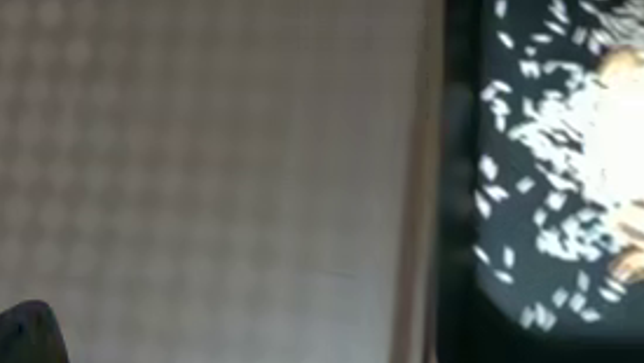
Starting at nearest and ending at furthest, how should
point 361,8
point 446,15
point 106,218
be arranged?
point 446,15 < point 361,8 < point 106,218

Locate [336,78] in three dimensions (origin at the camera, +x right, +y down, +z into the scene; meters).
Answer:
(0.006, -0.043, 0.311)

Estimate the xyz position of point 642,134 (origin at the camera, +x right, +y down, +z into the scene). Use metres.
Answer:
(0.120, -0.017, 0.271)

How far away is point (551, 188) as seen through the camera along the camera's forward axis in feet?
0.929

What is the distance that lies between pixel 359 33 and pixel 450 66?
0.047m

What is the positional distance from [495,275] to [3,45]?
0.792 ft

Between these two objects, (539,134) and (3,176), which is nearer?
(539,134)

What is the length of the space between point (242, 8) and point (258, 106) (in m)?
0.044

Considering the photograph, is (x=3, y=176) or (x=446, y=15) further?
(x=3, y=176)

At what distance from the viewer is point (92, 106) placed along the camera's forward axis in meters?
0.345

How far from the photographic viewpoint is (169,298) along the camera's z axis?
1.081 ft

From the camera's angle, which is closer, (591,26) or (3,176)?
(591,26)

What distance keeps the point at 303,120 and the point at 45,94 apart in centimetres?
12.0

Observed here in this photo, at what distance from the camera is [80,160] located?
1.133 ft

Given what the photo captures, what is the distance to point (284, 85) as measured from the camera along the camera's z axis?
31.8 centimetres

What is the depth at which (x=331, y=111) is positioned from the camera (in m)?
0.311

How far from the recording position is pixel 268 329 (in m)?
0.316

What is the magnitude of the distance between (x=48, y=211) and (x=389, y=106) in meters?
0.157

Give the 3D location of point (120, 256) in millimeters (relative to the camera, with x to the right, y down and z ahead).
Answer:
(-82, 30, 337)

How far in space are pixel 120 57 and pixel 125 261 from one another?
0.286 feet

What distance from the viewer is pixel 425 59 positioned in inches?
11.81

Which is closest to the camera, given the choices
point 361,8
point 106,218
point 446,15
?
point 446,15

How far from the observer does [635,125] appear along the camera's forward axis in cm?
27.2
